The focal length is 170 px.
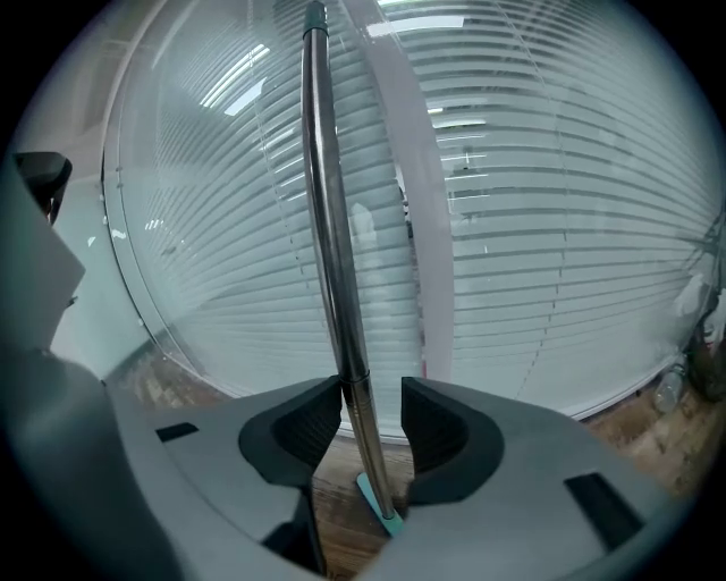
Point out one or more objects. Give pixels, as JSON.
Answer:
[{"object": "handle", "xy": [331, 227]}]

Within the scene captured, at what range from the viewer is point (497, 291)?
6.10 inches

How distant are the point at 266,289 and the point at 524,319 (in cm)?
34.0

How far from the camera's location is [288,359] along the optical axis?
0.28 m

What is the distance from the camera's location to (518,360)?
180 mm

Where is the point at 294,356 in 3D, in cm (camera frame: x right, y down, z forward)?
(-12.4, 10.9, 27.8)

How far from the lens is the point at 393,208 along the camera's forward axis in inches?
5.77

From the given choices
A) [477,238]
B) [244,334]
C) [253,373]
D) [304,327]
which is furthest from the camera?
[253,373]

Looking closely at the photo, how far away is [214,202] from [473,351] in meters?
0.41

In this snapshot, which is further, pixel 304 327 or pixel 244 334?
pixel 244 334

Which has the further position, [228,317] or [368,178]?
[228,317]

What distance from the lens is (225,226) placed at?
0.20 meters

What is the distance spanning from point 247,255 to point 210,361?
48.9 cm

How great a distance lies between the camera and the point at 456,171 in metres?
0.12

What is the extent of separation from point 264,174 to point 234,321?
27.1 centimetres

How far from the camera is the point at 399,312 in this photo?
0.624 ft

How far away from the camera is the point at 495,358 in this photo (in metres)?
0.19

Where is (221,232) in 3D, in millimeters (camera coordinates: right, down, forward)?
(-214, -93, 204)
